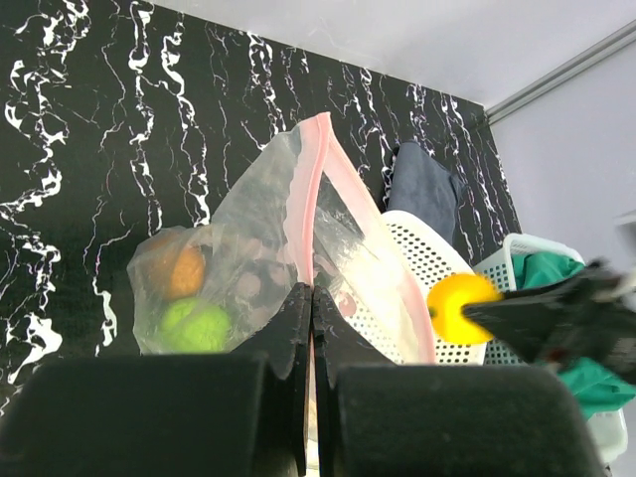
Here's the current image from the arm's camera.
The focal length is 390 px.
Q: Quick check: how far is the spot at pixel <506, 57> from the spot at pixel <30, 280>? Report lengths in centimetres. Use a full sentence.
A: The spot at pixel <30, 280> lies at a distance from the spot at pixel <506, 57> of about 84.6 centimetres.
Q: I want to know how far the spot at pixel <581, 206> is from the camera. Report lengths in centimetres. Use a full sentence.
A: The spot at pixel <581, 206> appears at a camera distance of 80.0 centimetres.
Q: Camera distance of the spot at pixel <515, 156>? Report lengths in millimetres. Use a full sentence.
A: The spot at pixel <515, 156> appears at a camera distance of 911 millimetres.
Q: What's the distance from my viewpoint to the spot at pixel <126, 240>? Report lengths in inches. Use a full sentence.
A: Measured from the camera, the spot at pixel <126, 240> is 15.9 inches away.
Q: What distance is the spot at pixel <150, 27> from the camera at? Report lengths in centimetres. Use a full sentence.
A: The range from the camera to the spot at pixel <150, 27> is 48.9 centimetres.
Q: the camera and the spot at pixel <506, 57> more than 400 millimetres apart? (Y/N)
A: Y.
